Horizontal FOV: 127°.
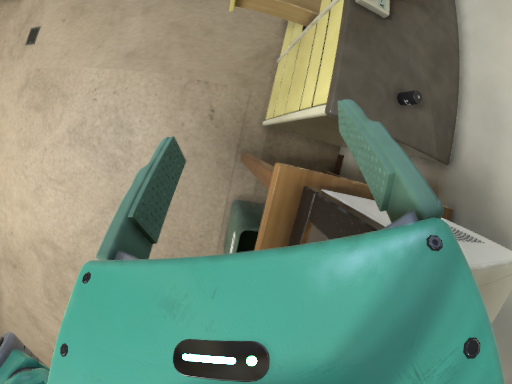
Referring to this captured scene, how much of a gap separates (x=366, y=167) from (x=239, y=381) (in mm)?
98

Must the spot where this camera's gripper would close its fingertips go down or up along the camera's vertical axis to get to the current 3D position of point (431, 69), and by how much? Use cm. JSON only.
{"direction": "up", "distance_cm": 30.2}

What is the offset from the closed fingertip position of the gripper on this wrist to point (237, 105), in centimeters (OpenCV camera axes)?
(-9.0, -38.6, 93.9)

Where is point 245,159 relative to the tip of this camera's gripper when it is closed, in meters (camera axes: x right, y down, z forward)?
(-0.044, -0.099, 0.831)

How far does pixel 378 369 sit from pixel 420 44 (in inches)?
28.65

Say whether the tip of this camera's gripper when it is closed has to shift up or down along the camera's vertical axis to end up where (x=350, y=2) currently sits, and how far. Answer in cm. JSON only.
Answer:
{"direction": "up", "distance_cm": 40.1}

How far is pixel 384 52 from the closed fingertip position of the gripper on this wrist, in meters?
0.506

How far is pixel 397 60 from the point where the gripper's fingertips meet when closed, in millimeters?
533

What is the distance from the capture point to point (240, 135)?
111.9 centimetres

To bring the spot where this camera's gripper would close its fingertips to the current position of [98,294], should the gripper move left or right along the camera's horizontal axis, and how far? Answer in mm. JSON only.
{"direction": "left", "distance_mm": 44}

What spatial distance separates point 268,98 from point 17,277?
7.422ft

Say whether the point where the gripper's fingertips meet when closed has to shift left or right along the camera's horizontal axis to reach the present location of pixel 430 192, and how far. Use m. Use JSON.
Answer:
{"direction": "right", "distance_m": 0.059}

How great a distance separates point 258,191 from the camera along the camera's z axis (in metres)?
1.203

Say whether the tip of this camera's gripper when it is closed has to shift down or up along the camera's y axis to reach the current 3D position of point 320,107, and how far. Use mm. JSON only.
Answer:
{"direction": "up", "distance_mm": 152}

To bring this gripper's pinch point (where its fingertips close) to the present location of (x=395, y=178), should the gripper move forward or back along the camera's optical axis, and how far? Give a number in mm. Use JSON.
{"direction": "back", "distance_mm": 66}

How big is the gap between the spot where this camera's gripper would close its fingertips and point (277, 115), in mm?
776

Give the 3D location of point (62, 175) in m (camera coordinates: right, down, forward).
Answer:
(-1.092, -0.093, 0.987)

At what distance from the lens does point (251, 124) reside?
111.5 cm

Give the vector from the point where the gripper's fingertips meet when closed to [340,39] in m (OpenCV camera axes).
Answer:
(0.185, -0.296, 0.267)

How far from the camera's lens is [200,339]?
0.038m
